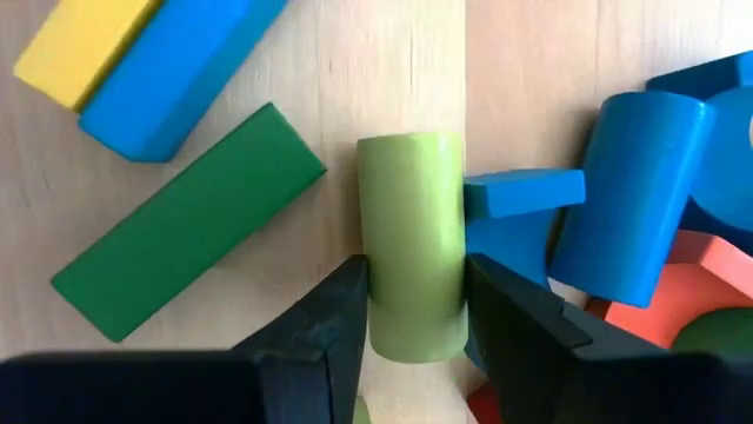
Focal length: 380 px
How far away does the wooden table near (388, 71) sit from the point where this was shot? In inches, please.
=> Approx. 4.4 inches
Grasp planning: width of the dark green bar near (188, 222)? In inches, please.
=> Approx. 0.9 inches
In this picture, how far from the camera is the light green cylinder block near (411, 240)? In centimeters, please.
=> Approx. 9.4 centimeters
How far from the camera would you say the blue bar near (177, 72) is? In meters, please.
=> Approx. 0.084 meters
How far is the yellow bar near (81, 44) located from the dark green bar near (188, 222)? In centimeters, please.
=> Approx. 4.4 centimeters
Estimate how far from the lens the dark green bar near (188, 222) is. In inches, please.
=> Approx. 3.8 inches
